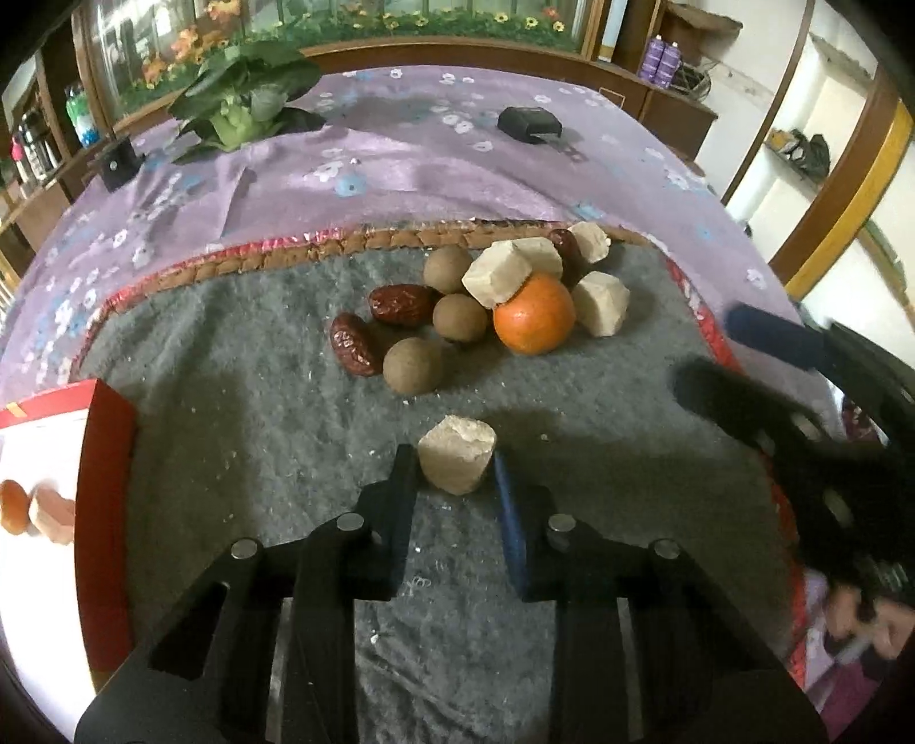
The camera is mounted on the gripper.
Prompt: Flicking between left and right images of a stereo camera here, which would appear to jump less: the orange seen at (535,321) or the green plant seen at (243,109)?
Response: The green plant.

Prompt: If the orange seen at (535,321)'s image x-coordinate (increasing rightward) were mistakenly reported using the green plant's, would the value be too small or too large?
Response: Too small.

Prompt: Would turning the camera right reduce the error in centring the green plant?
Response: No.

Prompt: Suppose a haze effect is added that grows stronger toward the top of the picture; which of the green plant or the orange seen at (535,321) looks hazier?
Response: The green plant.

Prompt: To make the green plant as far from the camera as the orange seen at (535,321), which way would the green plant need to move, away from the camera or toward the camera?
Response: Toward the camera.

